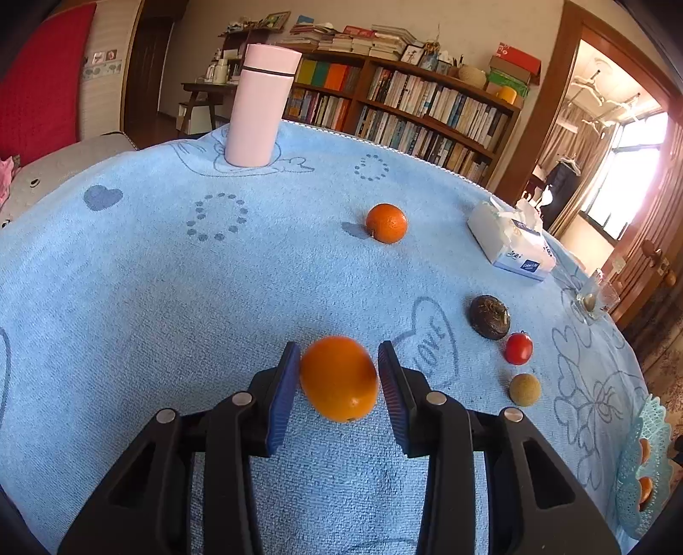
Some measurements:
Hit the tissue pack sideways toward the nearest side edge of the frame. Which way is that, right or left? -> right
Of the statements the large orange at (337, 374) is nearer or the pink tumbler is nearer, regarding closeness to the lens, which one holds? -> the large orange is nearer
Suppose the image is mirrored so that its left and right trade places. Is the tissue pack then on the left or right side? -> left
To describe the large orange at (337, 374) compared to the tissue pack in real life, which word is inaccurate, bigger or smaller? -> bigger
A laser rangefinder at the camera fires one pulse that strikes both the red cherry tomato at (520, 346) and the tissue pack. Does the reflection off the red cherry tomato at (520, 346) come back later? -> no
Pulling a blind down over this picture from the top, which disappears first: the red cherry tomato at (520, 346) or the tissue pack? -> the tissue pack
